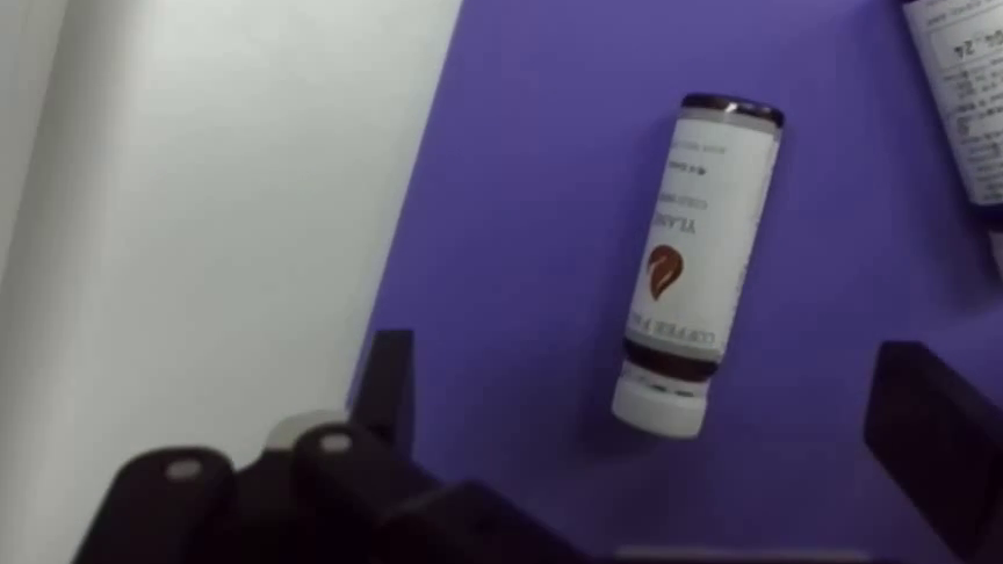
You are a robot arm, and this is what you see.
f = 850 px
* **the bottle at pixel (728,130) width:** 23 millimeters
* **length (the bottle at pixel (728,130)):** 79 millimeters
